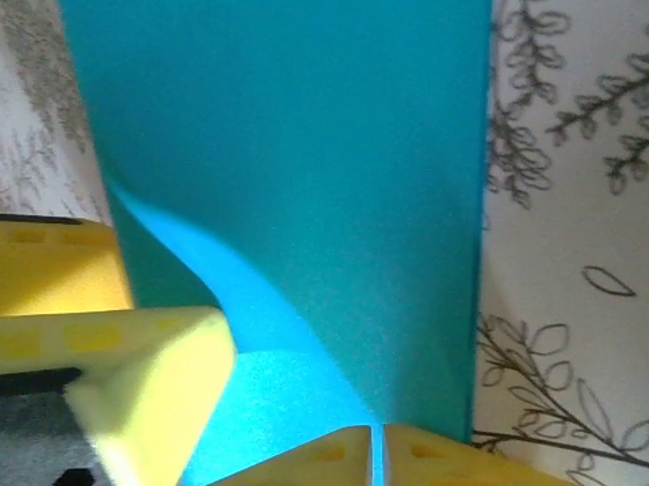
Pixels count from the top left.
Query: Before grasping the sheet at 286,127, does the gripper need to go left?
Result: yes
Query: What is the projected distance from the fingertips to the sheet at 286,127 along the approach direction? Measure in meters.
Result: 0.013 meters or so.
